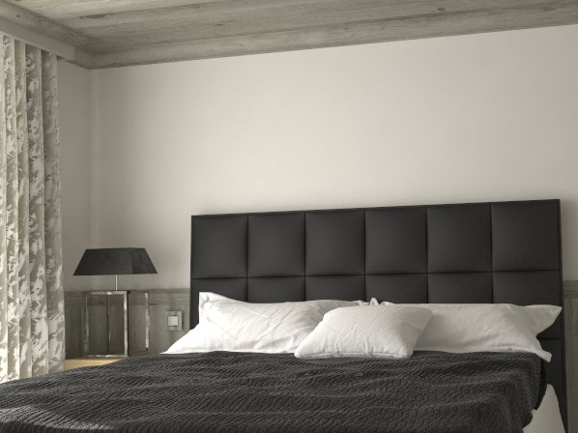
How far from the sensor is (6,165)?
518 cm

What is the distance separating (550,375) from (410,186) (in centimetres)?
145

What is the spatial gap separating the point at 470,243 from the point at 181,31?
229 cm

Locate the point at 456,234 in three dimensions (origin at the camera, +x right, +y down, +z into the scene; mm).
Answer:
(1011, 107, 5019)

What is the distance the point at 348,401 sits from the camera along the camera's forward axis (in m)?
2.79

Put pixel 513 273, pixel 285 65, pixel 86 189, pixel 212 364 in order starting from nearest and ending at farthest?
pixel 212 364, pixel 513 273, pixel 285 65, pixel 86 189

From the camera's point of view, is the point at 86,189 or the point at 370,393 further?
the point at 86,189

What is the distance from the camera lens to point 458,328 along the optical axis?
444 centimetres

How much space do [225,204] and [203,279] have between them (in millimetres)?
526

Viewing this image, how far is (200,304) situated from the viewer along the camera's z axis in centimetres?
554

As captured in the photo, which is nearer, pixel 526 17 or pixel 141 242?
pixel 526 17

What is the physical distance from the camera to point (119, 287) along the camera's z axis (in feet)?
19.8

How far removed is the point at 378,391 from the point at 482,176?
2.44m

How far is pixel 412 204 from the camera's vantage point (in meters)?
5.28

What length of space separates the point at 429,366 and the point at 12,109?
306 cm

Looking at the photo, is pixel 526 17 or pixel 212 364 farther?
pixel 526 17

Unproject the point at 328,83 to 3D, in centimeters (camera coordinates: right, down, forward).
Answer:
(26, -86, 554)

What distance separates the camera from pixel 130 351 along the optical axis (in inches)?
225

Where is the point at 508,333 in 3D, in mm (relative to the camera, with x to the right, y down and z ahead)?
(1149, 617, 4315)

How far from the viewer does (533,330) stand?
15.2 feet

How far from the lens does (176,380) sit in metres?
3.61

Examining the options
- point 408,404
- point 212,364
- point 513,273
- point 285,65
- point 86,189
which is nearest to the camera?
point 408,404

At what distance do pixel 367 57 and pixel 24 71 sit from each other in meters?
2.09
